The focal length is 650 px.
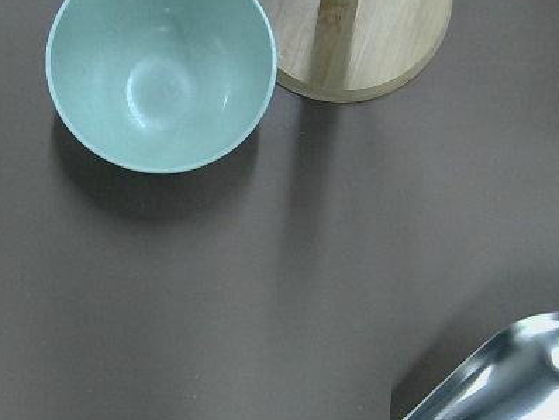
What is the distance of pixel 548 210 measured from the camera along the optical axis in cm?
44.9

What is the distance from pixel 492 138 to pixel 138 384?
0.929ft

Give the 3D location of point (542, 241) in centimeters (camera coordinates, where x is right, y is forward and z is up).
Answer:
(17.2, 44.5, -2.1)

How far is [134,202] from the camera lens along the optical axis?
0.420 m

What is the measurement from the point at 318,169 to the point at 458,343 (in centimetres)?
14.3

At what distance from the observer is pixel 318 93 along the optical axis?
1.434ft

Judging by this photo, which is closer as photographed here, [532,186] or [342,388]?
[342,388]

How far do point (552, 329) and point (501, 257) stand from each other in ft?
0.188

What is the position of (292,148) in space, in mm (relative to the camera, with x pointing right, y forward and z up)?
(8, 436, 41)

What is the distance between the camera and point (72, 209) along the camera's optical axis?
0.415m

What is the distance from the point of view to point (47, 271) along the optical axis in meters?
0.407

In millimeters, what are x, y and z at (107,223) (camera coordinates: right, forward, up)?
(-112, 416, -9)

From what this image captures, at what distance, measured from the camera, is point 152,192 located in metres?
0.422

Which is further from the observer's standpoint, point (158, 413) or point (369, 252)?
point (369, 252)

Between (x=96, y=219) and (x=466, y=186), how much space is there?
24.5 centimetres

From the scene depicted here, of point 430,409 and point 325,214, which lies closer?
point 430,409

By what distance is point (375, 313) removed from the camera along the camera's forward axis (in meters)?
0.426

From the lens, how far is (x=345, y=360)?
1.376 feet

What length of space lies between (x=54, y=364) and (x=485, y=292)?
0.281 meters

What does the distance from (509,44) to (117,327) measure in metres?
0.324

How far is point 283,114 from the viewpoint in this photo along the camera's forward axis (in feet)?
1.441
